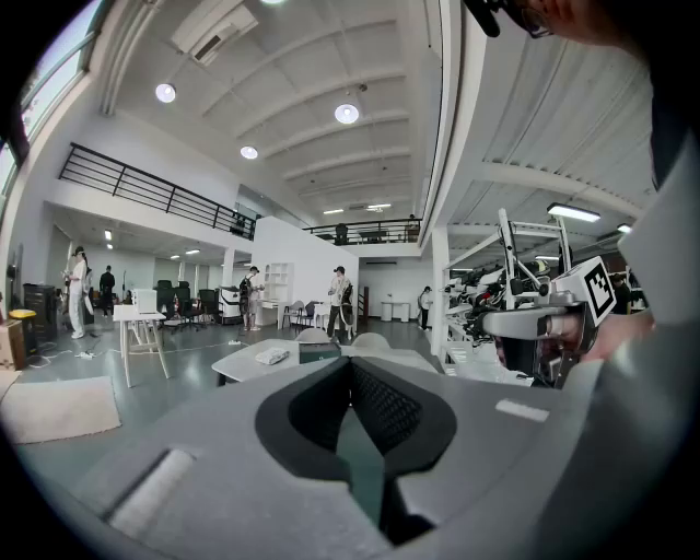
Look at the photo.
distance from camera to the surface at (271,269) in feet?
16.5 ft
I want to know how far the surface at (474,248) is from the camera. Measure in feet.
4.6 ft
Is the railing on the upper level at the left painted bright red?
No, it's black.
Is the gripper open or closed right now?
The gripper looks closed, with its finger tips together.
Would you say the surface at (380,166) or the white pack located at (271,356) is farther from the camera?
the surface at (380,166)
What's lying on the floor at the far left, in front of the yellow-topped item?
A beige rug or mat
